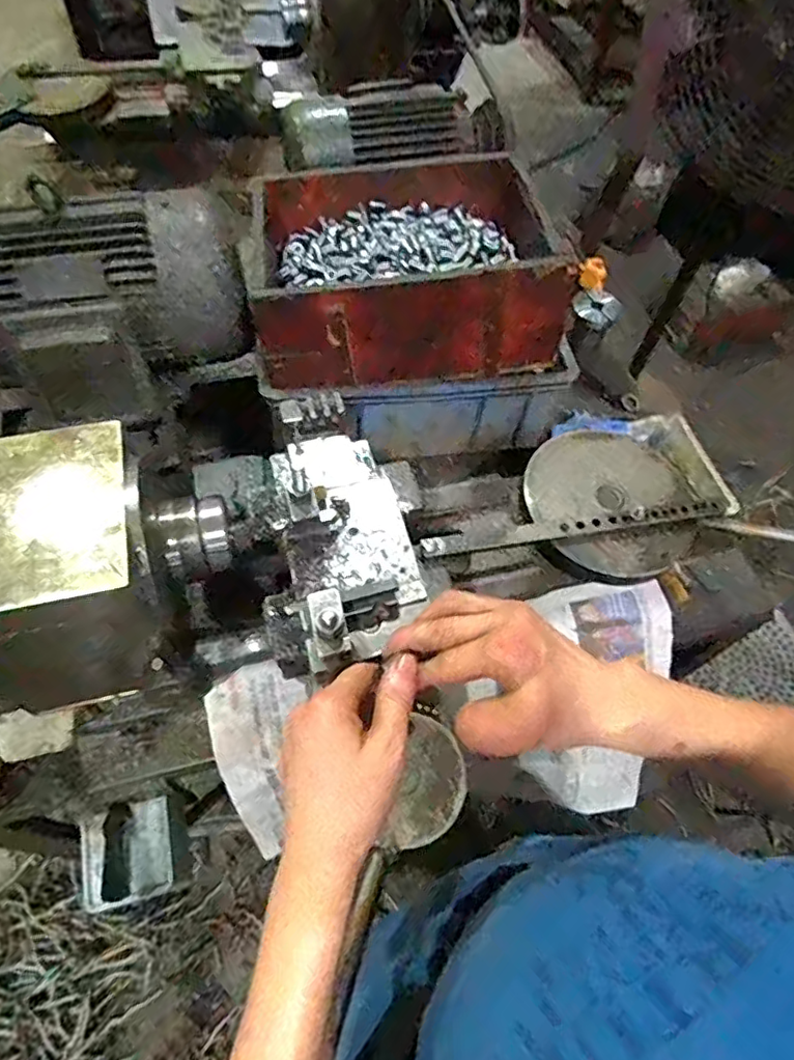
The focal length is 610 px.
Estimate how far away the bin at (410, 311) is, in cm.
76.1
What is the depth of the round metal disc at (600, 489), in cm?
67.2
